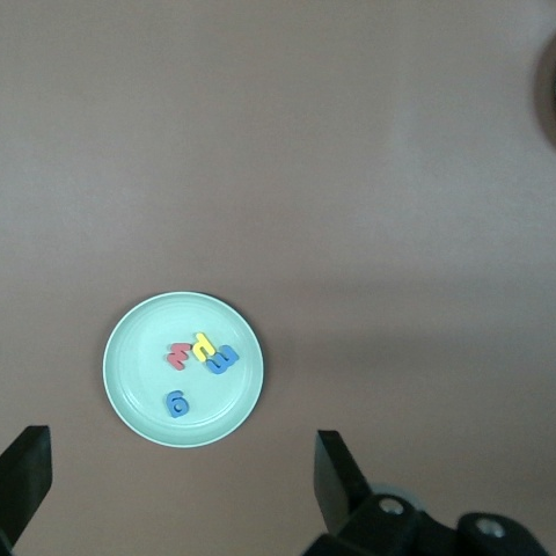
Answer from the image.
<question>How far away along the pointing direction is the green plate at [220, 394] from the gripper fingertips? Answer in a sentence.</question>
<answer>The axial distance from the jaws to the green plate at [220, 394] is 41.0 cm.</answer>
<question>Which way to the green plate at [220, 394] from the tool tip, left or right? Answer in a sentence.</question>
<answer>To bring the tool in line with the green plate at [220, 394], nudge it right.</answer>
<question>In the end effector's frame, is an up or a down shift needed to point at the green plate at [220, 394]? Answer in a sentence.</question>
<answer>For pointing at the green plate at [220, 394], the required vertical shift in the end effector's frame is down.</answer>
